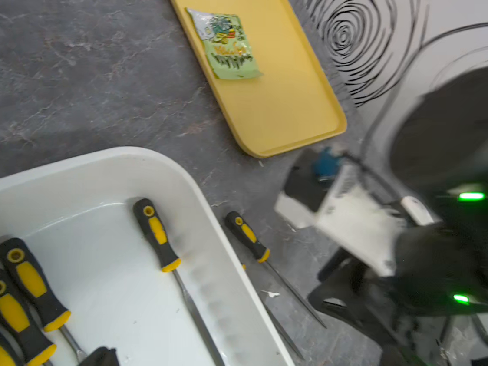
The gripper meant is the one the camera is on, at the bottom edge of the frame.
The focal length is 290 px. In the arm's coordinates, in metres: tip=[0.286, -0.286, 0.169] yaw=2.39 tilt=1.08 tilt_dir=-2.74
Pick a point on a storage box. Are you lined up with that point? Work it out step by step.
Storage box: at (114, 156)
Where the gripper would land if it went straight down: (114, 355)
Gap right in the image ≈ -0.039 m
Gap up in the image ≈ 0.110 m
Image right, in the arm's axes = (cos(yaw), sin(yaw)) = (cos(2.39), sin(2.39)) = (-0.731, 0.683)
Image up, in the arm's axes = (-sin(yaw), cos(yaw)) = (-0.683, -0.731)
Move = gap right × image right + gap up × image up = -0.039 × (-0.731, 0.683) + 0.110 × (-0.683, -0.731) = (-0.047, -0.107) m
Goal = tip + move = (0.286, -0.286) + (-0.047, -0.107) = (0.239, -0.393) m
Length of the move = √((-0.047)² + (-0.107)²) = 0.117 m
Lined up (within 0.02 m)? 0.117 ≥ 0.02, so no
